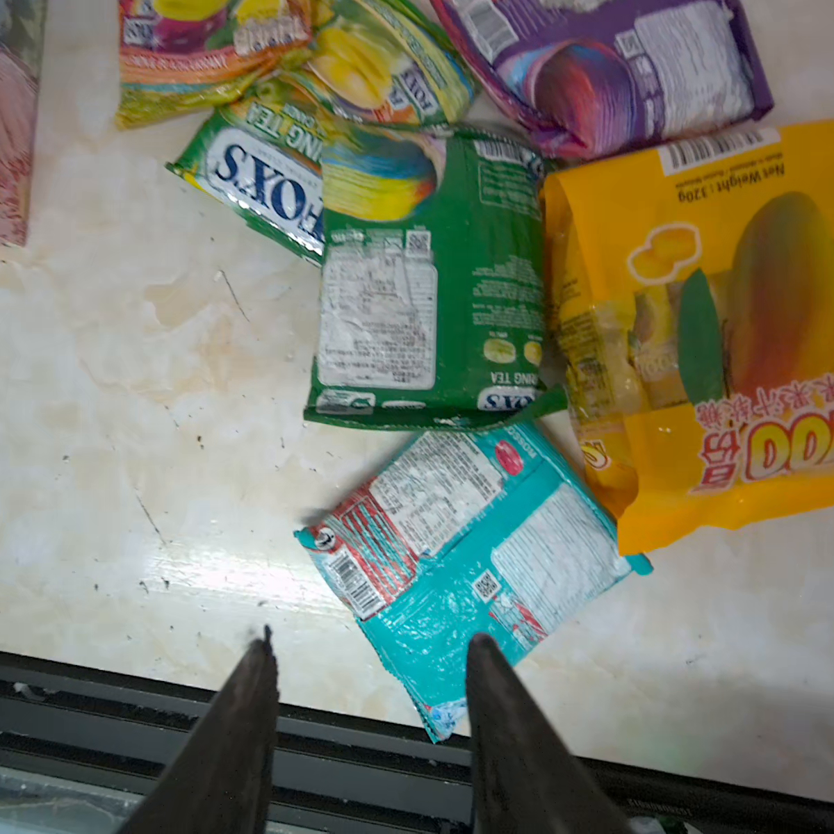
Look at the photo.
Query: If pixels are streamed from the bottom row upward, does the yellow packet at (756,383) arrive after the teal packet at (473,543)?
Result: Yes
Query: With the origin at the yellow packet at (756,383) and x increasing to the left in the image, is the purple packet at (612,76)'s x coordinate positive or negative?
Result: Positive
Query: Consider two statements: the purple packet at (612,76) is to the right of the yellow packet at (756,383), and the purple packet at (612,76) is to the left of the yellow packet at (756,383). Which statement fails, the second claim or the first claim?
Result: The first claim
